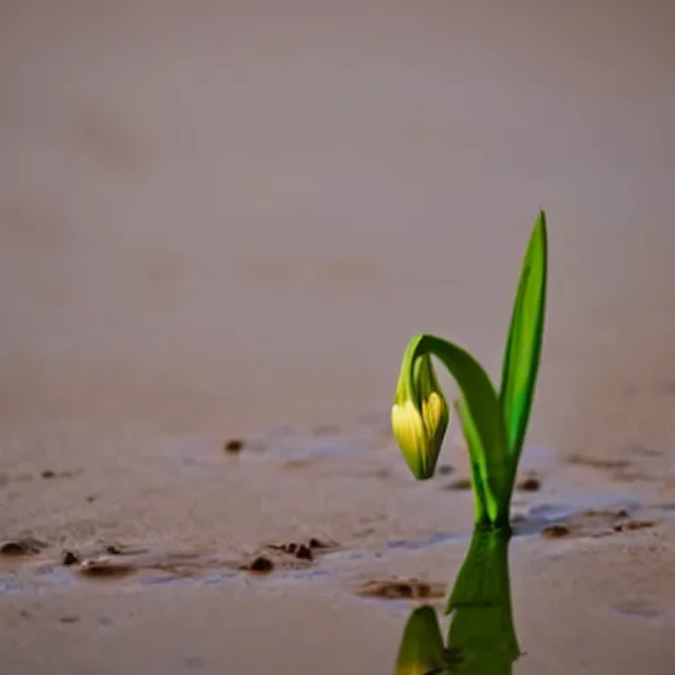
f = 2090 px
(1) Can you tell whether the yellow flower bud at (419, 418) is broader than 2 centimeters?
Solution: no
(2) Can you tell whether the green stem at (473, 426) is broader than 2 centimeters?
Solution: no
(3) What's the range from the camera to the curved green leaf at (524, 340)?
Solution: around 37.8 centimeters
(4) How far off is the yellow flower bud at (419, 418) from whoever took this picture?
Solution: around 35.6 centimeters
